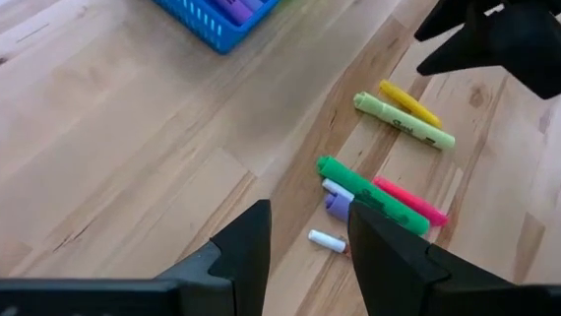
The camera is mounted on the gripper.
From the lens, the spot at (161, 258) is about 9 inches away.
The spot at (520, 30) appears at a camera distance of 7 inches.
The spot at (489, 183) lies at roughly 14 inches from the camera.
Between the spot at (152, 197) and the spot at (347, 54), the greater distance from the camera belongs to the spot at (347, 54).
The camera sees the spot at (391, 210) at a depth of 12 inches.
